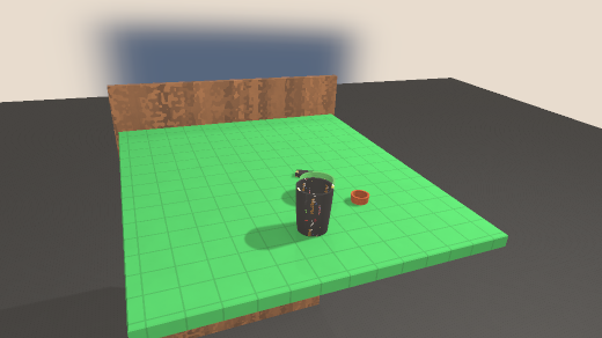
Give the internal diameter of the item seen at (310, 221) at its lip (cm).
6.6 centimetres
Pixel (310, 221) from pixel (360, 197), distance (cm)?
21.0 centimetres
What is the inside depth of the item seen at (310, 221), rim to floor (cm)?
9.0 centimetres
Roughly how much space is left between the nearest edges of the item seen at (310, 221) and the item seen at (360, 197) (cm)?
11.0 centimetres
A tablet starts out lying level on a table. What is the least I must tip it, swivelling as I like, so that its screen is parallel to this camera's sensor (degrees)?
65°
